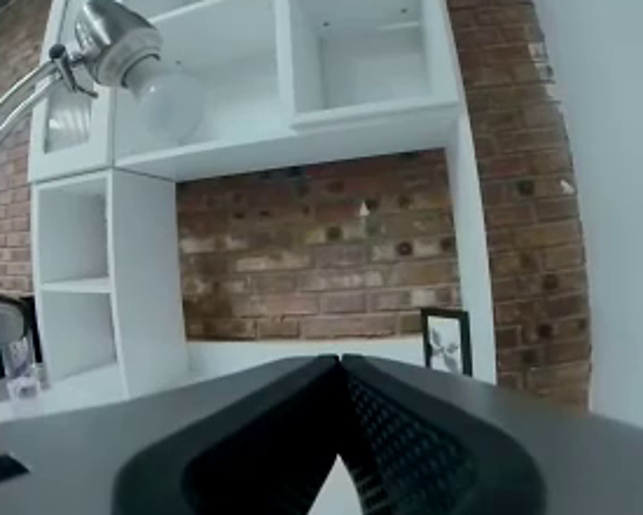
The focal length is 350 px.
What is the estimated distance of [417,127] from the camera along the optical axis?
1.932 ft

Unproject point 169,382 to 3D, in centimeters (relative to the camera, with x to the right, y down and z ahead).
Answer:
(-36.6, 31.0, 83.1)

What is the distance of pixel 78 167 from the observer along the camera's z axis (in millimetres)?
682

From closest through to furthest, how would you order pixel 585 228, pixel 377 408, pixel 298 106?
pixel 377 408 < pixel 298 106 < pixel 585 228

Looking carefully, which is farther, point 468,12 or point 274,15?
point 468,12

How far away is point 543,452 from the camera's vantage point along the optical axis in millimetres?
57

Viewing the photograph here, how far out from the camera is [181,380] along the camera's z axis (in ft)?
2.87

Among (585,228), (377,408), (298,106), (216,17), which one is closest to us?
(377,408)

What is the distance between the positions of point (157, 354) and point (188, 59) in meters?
0.74

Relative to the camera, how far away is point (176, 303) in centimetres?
88.6

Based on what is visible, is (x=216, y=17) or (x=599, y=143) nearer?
(x=599, y=143)

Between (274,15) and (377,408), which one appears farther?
(274,15)

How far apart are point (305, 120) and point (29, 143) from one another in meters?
1.34

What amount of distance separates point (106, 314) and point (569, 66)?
4.454 feet

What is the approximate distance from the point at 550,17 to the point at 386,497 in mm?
999

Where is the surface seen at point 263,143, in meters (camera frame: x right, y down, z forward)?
(-0.109, -0.204, 0.618)

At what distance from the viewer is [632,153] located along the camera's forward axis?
1.586ft

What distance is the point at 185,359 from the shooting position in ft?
2.97

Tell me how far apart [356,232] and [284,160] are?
0.832ft

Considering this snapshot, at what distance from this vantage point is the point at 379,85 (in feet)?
2.48

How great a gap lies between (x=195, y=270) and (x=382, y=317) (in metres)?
0.53

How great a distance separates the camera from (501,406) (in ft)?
0.25

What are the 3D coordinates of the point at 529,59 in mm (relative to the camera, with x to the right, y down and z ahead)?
(534, -489, 720)
